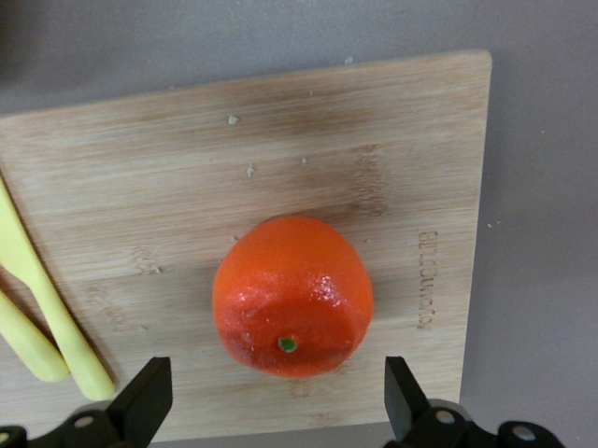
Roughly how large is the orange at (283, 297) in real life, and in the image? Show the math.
Actual size: about 7.1 cm
Edge pixels: (212, 297), (373, 297)
Size in pixels = 373 - 212 = 161 px
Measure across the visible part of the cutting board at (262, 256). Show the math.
Actual size: about 23.1 cm
Edge pixels: (55, 282), (475, 231)
Size in pixels = sqrt((475 - 55)^2 + (282 - 231)^2) = 423 px
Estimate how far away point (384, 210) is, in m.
0.18
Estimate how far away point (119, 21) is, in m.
0.16
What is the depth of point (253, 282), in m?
0.14
